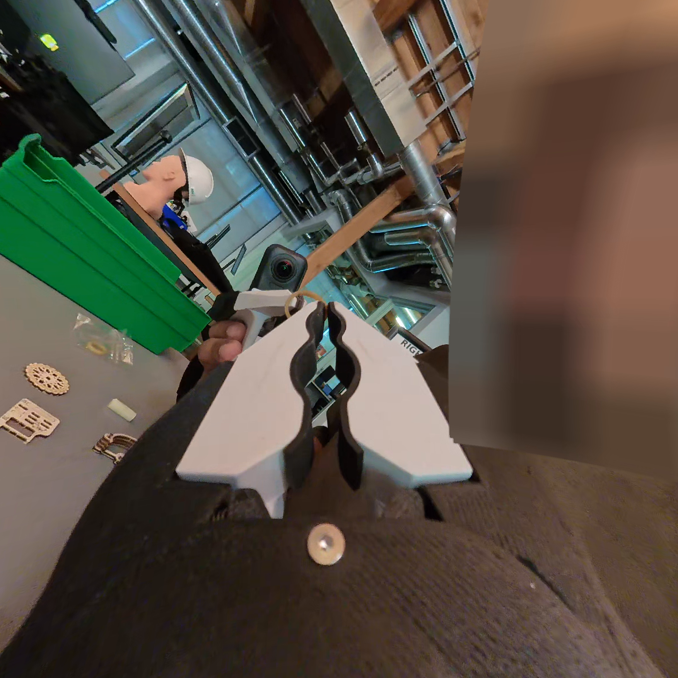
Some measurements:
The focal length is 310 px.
If I drew a straight line from the point at [193, 164] to the point at [327, 87], how long would it be in metres? Use a full sentence.
Answer: A straight line from the point at [193, 164] to the point at [327, 87] would be 3.03 m long.
At what distance from the camera does the point at [327, 87] appear in metres? Use a full sentence.
Answer: Along the camera's viewing axis, the point at [327, 87] is 3.58 m out.
How far back from the lens is the point at [115, 12] in metres? Use a full sentence.
Answer: The picture puts the point at [115, 12] at a depth of 4.77 m.
Please tell me the depth of the point at [256, 81] as seen from the camera. (in metres) Use a full sentence.
Answer: The estimated depth of the point at [256, 81] from the camera is 3.93 m.
I want to know how far the point at [233, 11] is from the camera. (in metres) Use a full sentence.
Answer: The point at [233, 11] lies at roughly 3.60 m from the camera.
How far off is the point at [206, 258] from whoever took this picture in metres? Use a full sentence.
Answer: The camera sees the point at [206, 258] at a depth of 1.56 m.
